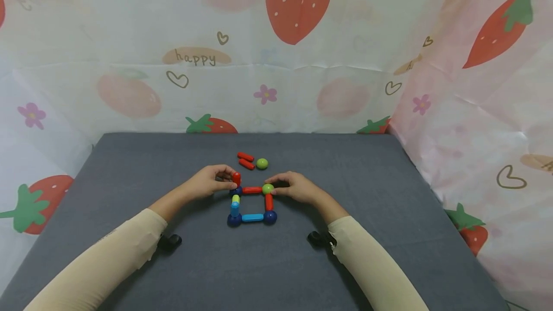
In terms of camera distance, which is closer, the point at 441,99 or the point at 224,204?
the point at 224,204

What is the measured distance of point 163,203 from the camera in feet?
1.480

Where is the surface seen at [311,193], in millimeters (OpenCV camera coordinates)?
(75, 101, 530)

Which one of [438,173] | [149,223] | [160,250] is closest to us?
[149,223]

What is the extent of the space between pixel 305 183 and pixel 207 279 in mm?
309

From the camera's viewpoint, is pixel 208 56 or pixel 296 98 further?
pixel 296 98

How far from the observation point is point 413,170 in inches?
28.76

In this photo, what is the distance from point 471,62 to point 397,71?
0.516 ft

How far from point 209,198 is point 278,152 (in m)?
0.277

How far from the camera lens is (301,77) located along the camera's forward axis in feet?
2.050

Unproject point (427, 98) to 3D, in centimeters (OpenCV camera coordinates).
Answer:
(46.7, -19.9, 70.1)

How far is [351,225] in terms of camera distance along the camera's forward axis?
18.48 inches

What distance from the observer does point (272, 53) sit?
555 mm

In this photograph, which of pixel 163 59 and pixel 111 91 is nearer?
pixel 163 59

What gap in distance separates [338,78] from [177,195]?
53.2 cm

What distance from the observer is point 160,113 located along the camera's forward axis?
67.6 cm

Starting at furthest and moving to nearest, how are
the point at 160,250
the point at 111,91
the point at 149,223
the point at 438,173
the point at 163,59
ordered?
the point at 438,173
the point at 111,91
the point at 163,59
the point at 160,250
the point at 149,223

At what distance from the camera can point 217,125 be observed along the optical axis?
2.406 ft

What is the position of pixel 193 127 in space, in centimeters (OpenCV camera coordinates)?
(-28.1, -10.4, 72.9)

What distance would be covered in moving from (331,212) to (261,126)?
1.356ft

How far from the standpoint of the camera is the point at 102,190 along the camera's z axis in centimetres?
55.6

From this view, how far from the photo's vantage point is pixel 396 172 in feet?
2.363

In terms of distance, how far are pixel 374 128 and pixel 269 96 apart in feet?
1.366
